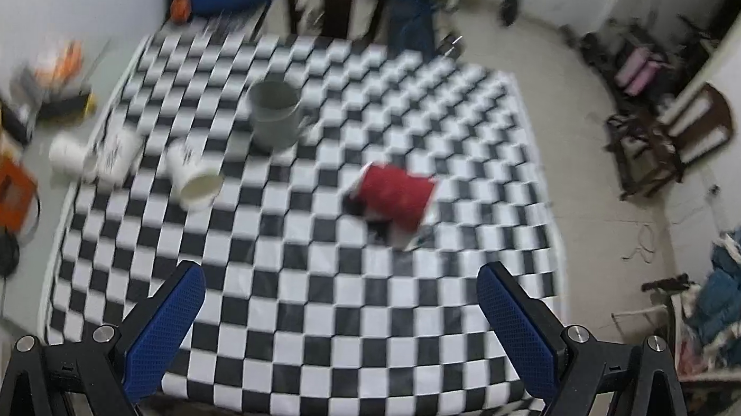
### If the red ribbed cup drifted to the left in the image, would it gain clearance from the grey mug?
No.

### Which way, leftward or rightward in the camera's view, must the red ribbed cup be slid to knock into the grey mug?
Leftward.

